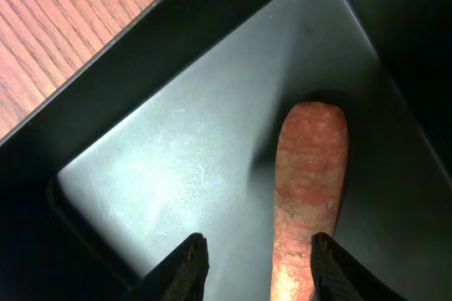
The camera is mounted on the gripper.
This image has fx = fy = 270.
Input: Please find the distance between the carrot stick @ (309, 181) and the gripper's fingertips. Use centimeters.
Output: Around 3.1 centimeters
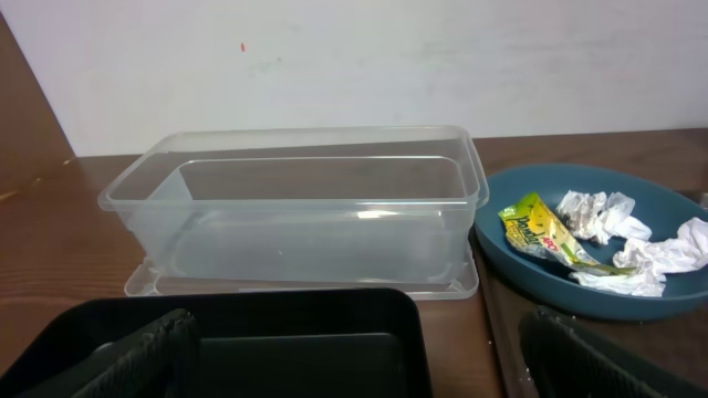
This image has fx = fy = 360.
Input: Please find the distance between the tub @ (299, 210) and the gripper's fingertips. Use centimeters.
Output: Around 18.4 centimeters
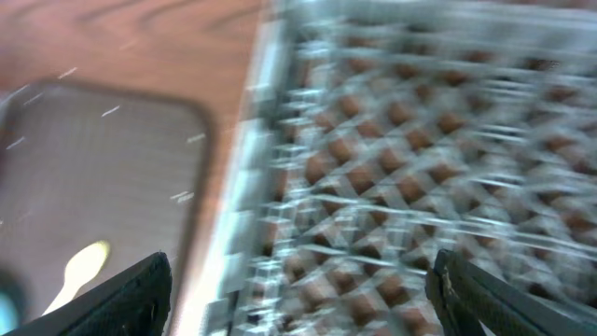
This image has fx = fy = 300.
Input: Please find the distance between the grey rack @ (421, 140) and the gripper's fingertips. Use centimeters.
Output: Around 27.9 centimeters
